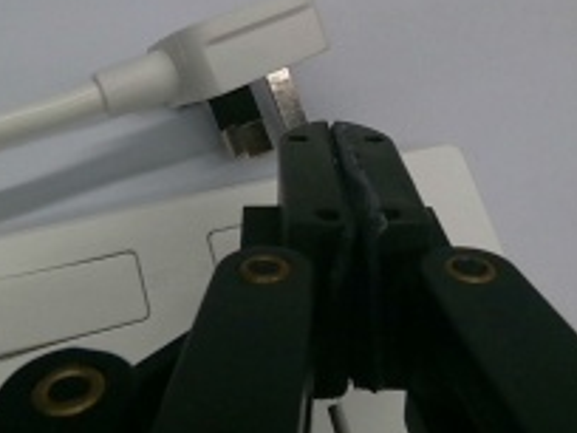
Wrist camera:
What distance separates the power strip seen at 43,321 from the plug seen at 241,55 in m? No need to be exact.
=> 0.07 m
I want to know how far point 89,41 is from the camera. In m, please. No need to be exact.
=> 0.16 m
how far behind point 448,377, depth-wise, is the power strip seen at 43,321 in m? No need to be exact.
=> 0.04 m
